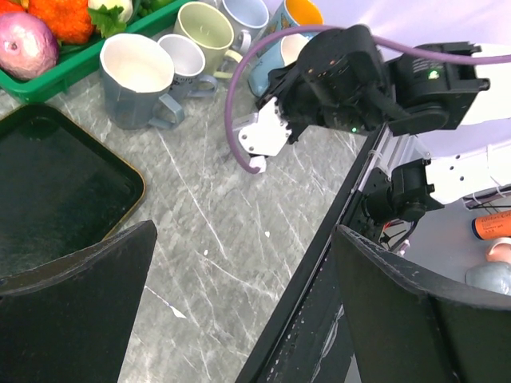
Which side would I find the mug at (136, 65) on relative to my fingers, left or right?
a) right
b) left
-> b) left
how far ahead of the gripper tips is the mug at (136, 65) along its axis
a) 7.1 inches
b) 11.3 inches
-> b) 11.3 inches
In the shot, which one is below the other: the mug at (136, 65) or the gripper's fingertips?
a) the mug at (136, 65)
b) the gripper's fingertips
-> b) the gripper's fingertips
